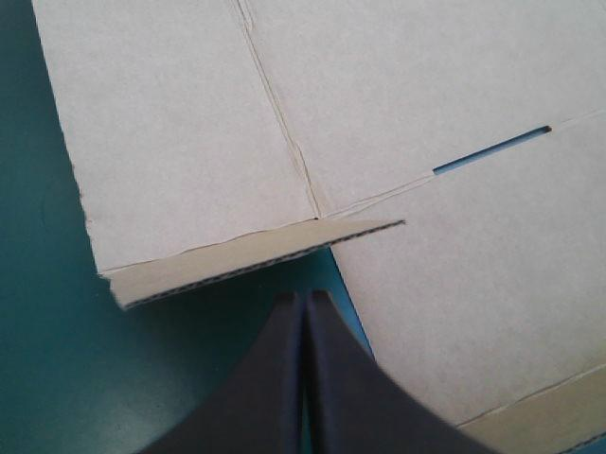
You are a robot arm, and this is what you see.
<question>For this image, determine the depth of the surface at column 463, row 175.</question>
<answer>8.7 inches</answer>
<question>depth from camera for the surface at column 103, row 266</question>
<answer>8.6 inches</answer>
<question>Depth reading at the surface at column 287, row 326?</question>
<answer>3.8 inches</answer>
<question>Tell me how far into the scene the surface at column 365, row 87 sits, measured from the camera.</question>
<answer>9.4 inches</answer>
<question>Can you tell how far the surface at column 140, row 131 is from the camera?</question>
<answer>9.4 inches</answer>
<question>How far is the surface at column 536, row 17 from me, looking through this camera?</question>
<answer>9.6 inches</answer>
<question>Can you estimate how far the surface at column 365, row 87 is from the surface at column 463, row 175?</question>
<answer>2.6 inches</answer>
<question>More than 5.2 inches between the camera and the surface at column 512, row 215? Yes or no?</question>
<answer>Yes</answer>
